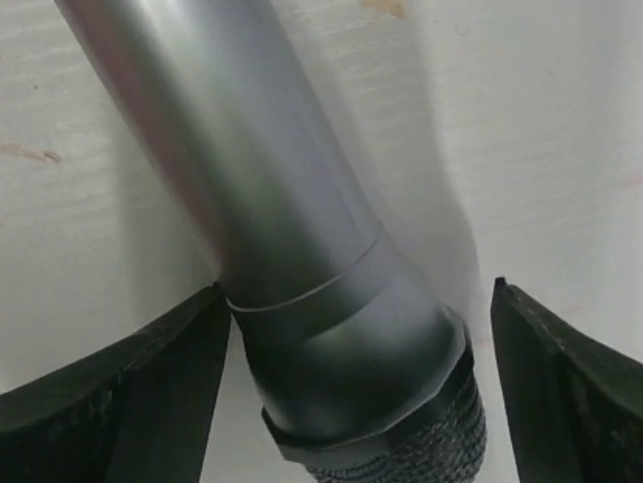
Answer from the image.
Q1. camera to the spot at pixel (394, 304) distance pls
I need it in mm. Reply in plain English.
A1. 132 mm or so.

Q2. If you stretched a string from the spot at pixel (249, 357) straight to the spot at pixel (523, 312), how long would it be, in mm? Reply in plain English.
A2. Estimated: 62 mm.

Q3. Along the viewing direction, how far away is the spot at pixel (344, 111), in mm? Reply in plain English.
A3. Estimated at 142 mm.

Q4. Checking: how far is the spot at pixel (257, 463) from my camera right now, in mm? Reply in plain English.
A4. 179 mm or so.

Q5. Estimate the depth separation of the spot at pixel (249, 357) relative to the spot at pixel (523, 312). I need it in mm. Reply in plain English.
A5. Around 24 mm, I think.

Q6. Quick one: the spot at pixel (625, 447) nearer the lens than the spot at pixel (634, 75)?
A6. Yep

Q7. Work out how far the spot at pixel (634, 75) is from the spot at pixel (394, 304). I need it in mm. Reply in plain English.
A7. ~85 mm

